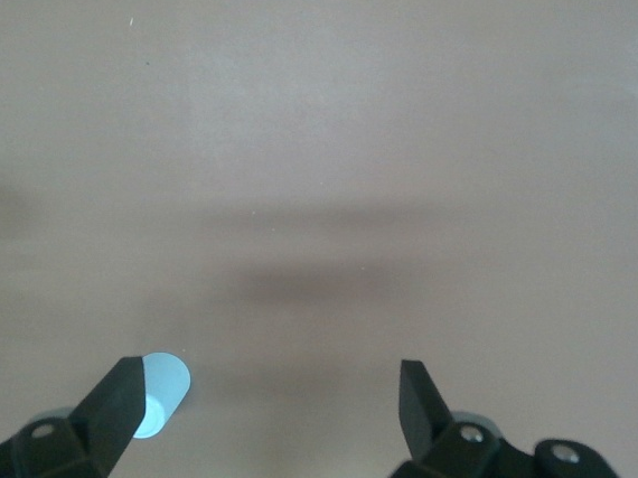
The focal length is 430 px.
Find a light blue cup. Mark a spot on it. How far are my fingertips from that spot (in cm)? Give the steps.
Where the fingertips would meet: at (276, 368), depth ≈ 16.4 cm
Light blue cup: at (165, 386), depth ≈ 51.5 cm
Ahead = object depth − fingertip depth = 51.5 − 16.4 = 35.1 cm
Right of the fingertips ≈ -15.7 cm
Down from the fingertips ≈ 15.1 cm
Total distance = √(ahead² + right² + down²) = √(35.1² + (-15.7)² + 15.1²) = 41.3 cm
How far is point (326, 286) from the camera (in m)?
0.555
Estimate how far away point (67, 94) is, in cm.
50.6
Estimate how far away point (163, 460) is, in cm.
58.9
